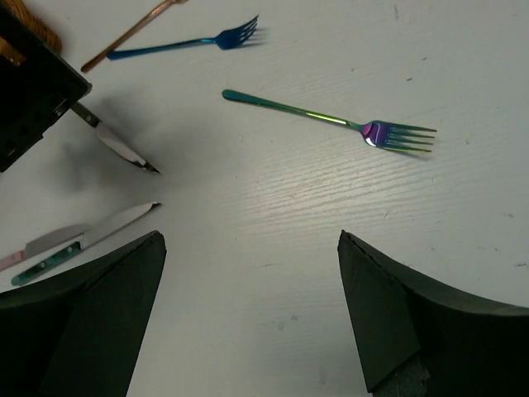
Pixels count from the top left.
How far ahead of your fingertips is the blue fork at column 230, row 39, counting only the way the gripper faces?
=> 0.280 m
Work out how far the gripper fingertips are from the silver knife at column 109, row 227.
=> 0.281 m
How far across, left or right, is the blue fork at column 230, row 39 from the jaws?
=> 0.034 m to the left
